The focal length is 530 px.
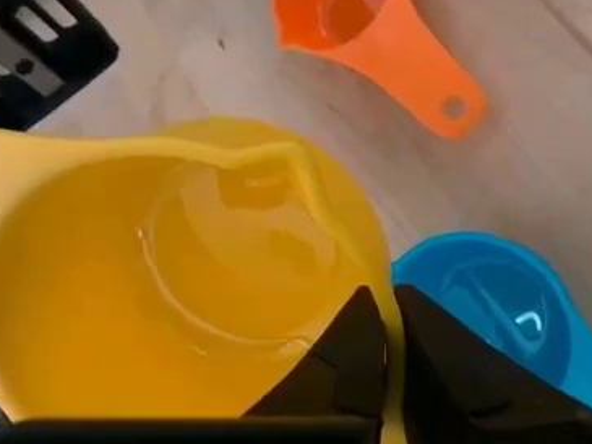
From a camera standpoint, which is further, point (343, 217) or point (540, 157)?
point (540, 157)

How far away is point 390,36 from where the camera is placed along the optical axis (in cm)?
24.7

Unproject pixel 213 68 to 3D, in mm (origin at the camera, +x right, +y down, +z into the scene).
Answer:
(-55, -103, 359)

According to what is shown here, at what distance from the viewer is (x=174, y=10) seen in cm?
38.0

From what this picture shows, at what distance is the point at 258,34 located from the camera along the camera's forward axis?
0.339 meters

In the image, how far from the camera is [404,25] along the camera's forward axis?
0.801ft

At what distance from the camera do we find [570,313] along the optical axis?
188 millimetres

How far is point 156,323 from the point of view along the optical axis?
135 millimetres

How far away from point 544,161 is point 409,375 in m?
0.195

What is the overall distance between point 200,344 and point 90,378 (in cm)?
2.6

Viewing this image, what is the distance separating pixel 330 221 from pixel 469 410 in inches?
1.69

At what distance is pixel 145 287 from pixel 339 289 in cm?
4.9

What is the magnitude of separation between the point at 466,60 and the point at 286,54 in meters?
0.114

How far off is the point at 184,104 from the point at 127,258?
26.0cm

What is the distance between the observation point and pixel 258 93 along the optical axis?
0.338m

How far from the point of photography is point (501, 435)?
0.167 feet

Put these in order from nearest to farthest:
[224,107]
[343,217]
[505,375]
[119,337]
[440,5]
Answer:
[505,375] < [343,217] < [119,337] < [440,5] < [224,107]

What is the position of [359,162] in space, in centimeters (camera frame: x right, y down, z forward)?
(3.7, -3.4, 29.8)

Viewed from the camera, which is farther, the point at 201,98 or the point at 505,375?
the point at 201,98

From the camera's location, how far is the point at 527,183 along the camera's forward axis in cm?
24.7

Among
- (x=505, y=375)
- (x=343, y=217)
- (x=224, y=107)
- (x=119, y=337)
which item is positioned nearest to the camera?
(x=505, y=375)

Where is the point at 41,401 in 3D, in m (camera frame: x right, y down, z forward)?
(-0.054, 0.038, 0.116)
